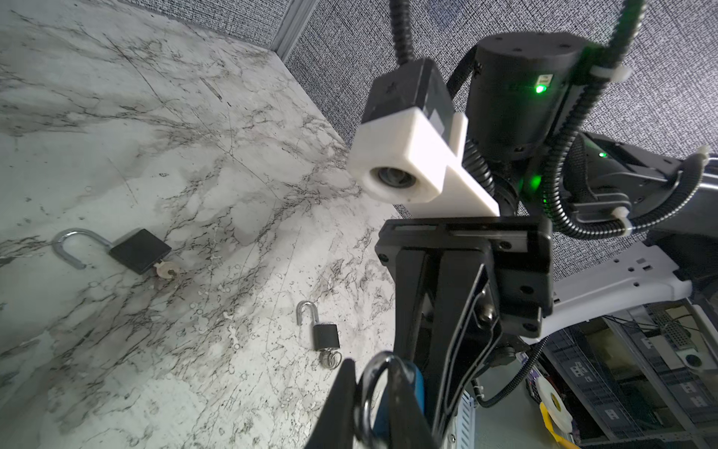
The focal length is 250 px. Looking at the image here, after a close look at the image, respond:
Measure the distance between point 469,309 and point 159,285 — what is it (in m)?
0.264

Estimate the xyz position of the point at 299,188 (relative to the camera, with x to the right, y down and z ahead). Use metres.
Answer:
(-0.123, -0.070, 0.441)

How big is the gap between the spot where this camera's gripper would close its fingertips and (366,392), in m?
0.016

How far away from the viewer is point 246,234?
0.319 m

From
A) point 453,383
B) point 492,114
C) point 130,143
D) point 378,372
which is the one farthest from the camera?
point 130,143

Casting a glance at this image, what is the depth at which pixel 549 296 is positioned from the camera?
0.137 meters

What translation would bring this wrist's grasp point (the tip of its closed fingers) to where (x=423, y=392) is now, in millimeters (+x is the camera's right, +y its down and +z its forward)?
(25, 17, 18)

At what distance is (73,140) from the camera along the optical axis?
0.241 metres

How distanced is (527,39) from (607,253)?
66.7cm

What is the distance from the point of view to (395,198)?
0.115 metres

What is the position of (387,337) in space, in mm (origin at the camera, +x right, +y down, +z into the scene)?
(28, 159, 400)

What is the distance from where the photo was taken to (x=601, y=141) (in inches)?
8.82

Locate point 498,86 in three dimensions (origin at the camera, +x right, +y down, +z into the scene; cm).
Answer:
(7.7, -8.1, 15.0)

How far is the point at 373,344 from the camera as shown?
37.2cm

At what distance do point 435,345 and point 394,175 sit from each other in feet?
0.248

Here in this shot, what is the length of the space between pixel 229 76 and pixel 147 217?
333mm

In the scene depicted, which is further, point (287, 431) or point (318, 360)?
point (318, 360)

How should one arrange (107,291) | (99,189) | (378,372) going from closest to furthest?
(378,372)
(107,291)
(99,189)

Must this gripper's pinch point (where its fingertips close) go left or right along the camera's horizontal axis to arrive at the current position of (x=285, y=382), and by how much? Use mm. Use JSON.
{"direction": "left", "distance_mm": 87}

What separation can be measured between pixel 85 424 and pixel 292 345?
0.512 feet

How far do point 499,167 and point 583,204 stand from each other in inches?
2.59

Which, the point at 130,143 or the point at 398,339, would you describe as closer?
the point at 398,339

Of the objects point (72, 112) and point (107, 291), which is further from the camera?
point (72, 112)

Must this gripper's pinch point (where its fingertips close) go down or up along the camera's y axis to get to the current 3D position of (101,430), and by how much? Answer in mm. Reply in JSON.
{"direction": "down", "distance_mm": 73}

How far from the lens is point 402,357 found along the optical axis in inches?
4.88

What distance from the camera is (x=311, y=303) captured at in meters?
0.329

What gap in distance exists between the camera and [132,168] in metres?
0.264
